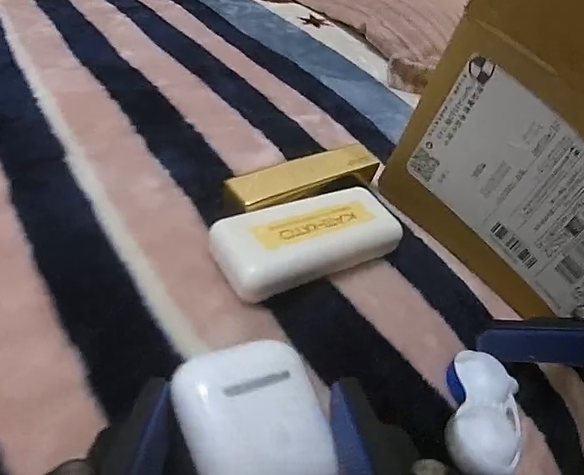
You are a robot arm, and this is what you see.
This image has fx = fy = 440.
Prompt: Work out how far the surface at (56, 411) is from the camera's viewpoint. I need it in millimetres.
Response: The depth is 105 mm.

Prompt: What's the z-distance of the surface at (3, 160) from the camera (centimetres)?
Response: About 16.6 cm.

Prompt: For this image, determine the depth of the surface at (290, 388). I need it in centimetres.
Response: It's 11.1 cm away.

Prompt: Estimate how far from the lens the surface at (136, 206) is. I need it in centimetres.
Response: Roughly 17.2 cm from the viewpoint.

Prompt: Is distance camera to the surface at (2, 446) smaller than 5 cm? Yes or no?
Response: No

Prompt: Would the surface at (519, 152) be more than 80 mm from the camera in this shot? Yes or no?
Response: Yes

